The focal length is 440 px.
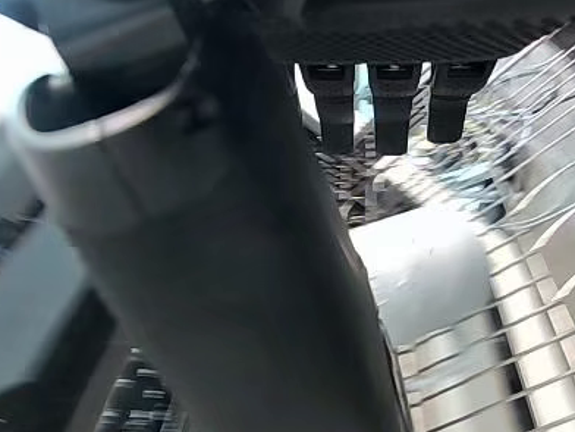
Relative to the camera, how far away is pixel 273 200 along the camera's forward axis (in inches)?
2.25

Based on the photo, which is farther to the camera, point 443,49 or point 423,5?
point 443,49

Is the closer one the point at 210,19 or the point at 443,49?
the point at 210,19

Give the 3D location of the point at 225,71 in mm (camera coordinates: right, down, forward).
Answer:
(-7, -17, 51)

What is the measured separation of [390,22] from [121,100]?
0.113 feet

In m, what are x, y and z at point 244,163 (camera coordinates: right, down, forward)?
(-0.005, -0.006, 0.054)

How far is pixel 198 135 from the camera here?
50 millimetres

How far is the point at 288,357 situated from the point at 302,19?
0.155ft

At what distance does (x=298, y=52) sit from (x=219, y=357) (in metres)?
0.049

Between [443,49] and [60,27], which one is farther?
[443,49]

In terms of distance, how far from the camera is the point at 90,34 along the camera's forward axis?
1.99 inches

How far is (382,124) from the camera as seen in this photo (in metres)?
0.153

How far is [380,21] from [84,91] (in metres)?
0.036

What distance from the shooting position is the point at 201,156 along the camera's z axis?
5.1 centimetres

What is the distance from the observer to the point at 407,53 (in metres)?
0.076

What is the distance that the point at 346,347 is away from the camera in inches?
2.82

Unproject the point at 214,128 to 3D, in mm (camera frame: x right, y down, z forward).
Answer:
(-8, -10, 51)

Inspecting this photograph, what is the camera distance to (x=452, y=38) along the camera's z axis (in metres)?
0.069

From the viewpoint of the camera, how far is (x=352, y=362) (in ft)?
0.241

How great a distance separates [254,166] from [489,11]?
3.5 centimetres
